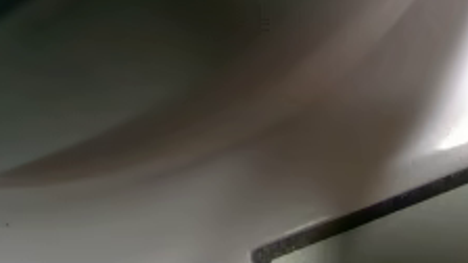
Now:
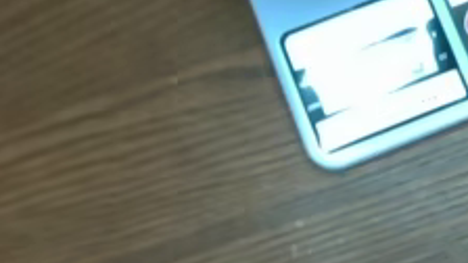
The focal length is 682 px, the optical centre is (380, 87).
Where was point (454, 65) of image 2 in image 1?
out of view
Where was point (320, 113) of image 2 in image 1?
out of view
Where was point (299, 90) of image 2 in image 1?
out of view
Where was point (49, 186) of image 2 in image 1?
out of view
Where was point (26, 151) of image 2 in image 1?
out of view
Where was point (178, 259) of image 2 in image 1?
out of view
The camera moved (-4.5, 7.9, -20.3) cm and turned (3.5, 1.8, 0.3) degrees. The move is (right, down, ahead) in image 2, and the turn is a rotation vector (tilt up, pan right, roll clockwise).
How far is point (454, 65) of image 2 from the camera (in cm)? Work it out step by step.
Same point in image 1: out of view, so can't triangulate
Depth by eye ≈ 29.4 cm
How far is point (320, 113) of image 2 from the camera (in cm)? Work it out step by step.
Same point in image 1: out of view, so can't triangulate
Depth by eye ≈ 29.0 cm
